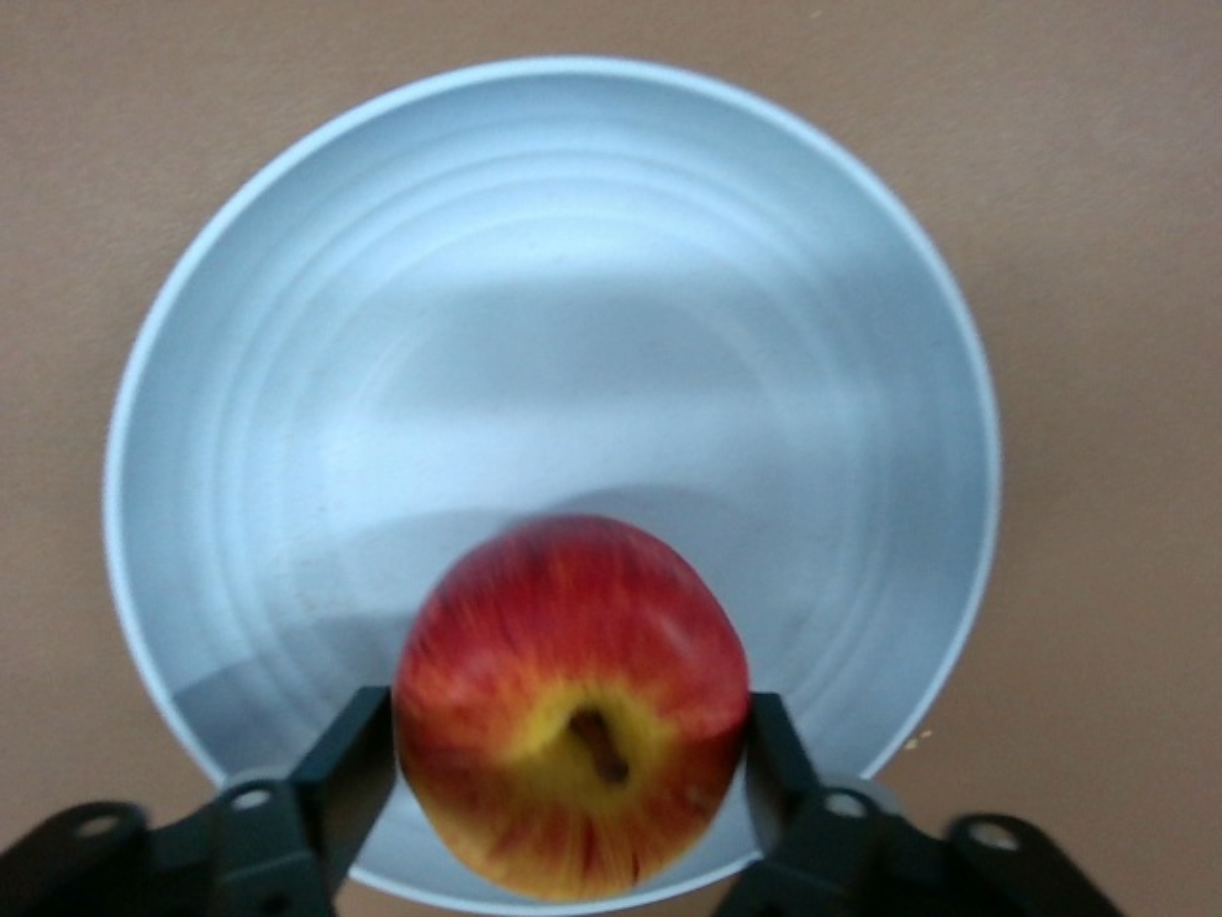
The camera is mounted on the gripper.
The distance between the lens and the apple is 12.8 centimetres.
The width of the apple is 6.4 centimetres.
